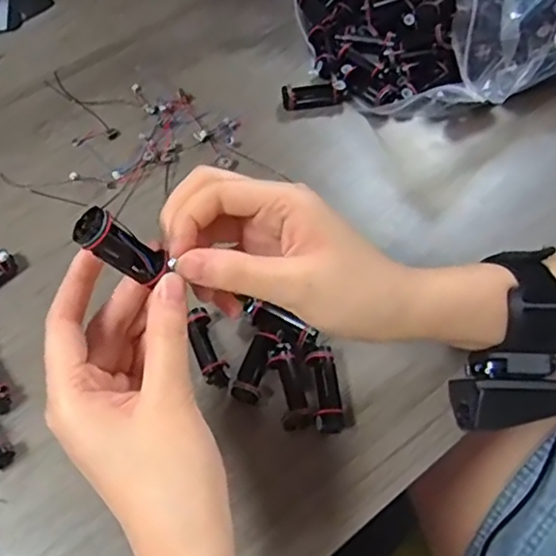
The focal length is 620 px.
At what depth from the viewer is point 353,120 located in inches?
18.61

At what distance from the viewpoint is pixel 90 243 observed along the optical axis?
10.03 inches

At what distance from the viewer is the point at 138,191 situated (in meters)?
0.449

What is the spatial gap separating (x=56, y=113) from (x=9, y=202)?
0.297 ft

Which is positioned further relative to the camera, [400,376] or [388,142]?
[388,142]

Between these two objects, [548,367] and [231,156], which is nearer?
[548,367]

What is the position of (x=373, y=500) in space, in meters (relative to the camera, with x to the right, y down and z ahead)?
(0.053, 0.124, 0.358)

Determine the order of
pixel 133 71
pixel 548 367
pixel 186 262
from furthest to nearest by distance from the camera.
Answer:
pixel 133 71 > pixel 548 367 > pixel 186 262

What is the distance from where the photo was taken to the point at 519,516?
1.594ft

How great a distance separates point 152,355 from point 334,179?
23.1 cm

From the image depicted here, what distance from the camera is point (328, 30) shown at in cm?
50.0

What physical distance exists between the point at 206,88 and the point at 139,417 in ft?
1.031

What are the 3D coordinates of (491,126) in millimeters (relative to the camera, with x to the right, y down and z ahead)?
(161, -115, 472)

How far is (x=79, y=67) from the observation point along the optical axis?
508 millimetres

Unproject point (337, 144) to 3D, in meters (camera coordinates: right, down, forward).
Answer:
(0.045, -0.100, 0.461)

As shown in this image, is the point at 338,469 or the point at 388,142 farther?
the point at 388,142

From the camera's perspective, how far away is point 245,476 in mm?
355

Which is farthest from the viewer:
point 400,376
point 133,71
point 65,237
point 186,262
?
point 133,71

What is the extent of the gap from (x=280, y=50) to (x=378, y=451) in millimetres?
329

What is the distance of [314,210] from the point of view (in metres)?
0.285

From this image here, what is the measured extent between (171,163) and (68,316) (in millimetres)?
216

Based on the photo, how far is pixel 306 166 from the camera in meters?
0.451

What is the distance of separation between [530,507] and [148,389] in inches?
13.92
